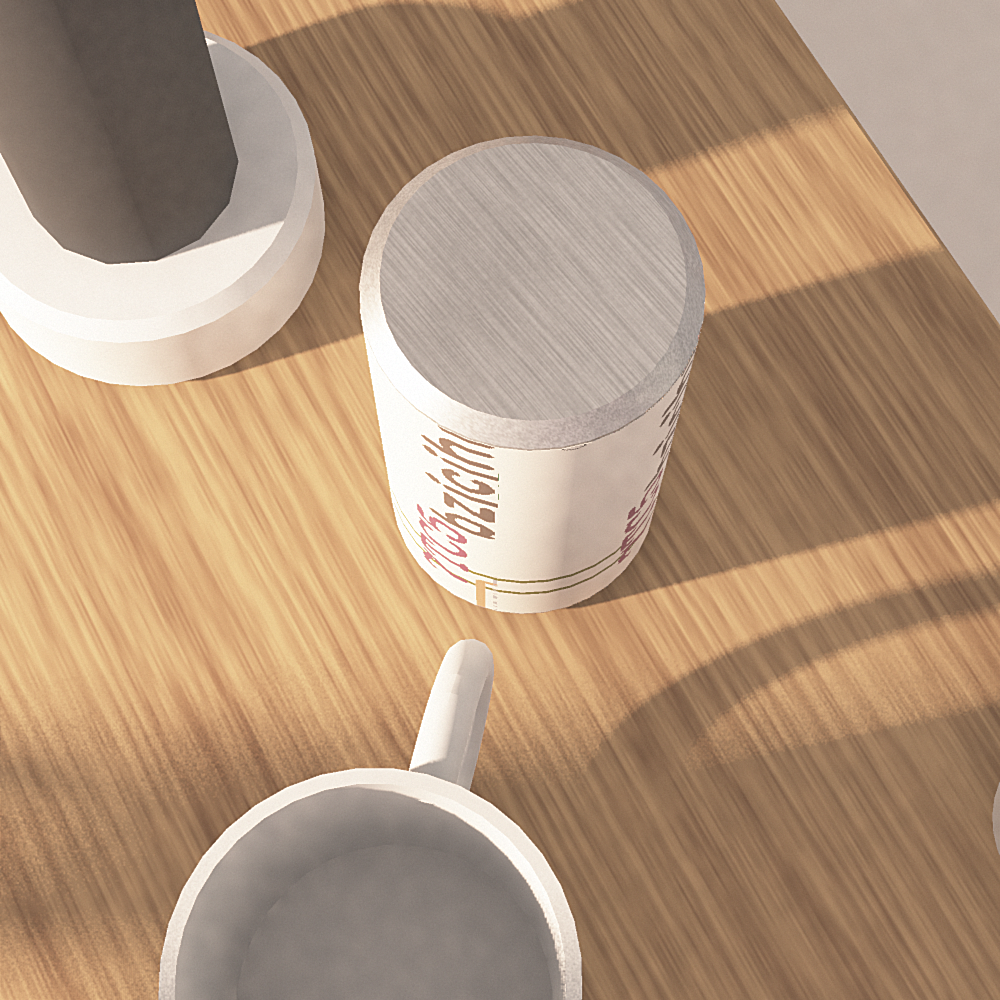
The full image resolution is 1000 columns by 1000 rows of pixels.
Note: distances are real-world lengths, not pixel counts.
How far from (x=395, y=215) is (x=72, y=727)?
16.5 cm

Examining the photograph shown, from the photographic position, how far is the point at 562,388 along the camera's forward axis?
0.327m

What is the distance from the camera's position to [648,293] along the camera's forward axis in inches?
13.14

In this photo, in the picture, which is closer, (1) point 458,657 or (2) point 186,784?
(1) point 458,657

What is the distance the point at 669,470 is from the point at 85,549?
0.149 metres

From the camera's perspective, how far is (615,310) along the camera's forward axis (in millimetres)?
333

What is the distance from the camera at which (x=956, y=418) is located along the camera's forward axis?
1.500 feet

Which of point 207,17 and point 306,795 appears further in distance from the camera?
point 207,17

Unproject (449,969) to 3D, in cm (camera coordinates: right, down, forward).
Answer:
(-1.2, 10.8, 40.8)

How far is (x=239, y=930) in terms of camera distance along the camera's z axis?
1.280 feet

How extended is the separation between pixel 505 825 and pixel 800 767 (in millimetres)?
114

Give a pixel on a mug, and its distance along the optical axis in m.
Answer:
[380,883], 0.414 m

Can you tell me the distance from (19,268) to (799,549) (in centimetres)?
20.4

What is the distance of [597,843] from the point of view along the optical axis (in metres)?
0.421

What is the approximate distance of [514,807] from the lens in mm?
424

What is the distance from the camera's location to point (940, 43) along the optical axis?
1571mm

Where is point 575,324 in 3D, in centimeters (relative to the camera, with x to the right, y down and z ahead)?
(1.4, -3.3, 33.2)

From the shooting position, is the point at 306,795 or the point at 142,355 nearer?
the point at 306,795
